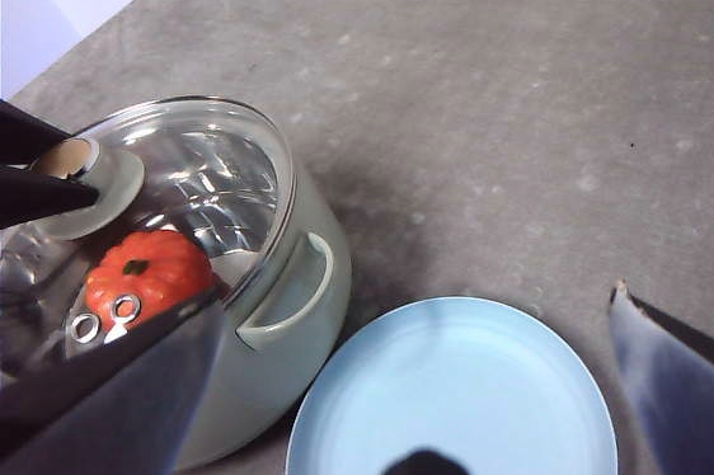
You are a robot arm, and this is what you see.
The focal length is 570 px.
the blue plate at x=483, y=399 left-right offset	Right: 0.045m.
camera depth of the blue plate at x=483, y=399	0.379m.
